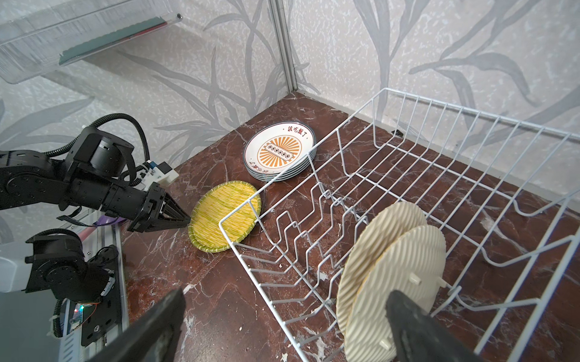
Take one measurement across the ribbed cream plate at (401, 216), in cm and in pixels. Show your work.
Physical size ≈ 14.1 cm
Opposite edges: (336, 307), (412, 203)
Size in the image = √((412 − 336)² + (307 − 203)²) = 129 px
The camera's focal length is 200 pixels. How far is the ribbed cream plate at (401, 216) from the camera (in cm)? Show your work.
Distance from the camera = focal length × physical size ÷ size in the image = 200 × 14.1 ÷ 129 = 21.9 cm
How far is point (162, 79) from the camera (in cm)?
60.0
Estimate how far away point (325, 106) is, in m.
0.675
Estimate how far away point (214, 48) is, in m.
0.632
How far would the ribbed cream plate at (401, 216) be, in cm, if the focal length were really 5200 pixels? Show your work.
Distance from the camera = focal length × physical size ÷ size in the image = 5200 × 14.1 ÷ 129 = 568.4 cm
